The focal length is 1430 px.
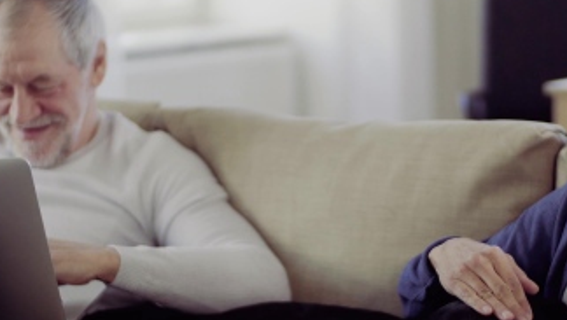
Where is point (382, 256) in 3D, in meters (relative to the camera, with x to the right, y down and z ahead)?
(0.15, 0.14, 2.15)

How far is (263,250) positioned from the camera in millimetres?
2186

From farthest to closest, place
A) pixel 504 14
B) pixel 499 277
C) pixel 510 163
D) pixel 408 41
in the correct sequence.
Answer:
pixel 408 41 > pixel 504 14 > pixel 510 163 > pixel 499 277

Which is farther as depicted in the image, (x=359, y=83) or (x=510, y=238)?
(x=359, y=83)

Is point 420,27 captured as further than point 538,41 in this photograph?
Yes

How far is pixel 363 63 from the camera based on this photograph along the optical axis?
4595 mm

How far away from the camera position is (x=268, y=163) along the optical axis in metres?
2.31

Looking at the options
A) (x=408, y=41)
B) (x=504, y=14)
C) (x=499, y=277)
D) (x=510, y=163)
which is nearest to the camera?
(x=499, y=277)

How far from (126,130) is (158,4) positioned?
7.71ft

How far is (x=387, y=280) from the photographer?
214 centimetres

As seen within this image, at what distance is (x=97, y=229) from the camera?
2237 millimetres

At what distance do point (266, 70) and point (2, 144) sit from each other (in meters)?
2.25

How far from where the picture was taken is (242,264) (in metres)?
2.12

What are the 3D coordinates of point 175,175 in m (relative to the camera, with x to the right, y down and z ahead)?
(-0.17, 0.03, 2.28)

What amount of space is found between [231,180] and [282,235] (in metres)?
0.15

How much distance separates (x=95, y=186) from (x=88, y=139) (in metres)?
0.11

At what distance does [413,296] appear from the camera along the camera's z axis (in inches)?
74.8

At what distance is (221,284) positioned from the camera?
209 centimetres

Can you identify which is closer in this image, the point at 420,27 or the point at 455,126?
the point at 455,126

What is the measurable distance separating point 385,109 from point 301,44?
36cm

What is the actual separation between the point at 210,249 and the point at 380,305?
268mm

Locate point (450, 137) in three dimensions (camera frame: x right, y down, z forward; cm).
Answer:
(25, -3, 218)

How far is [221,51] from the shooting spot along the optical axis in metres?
4.50
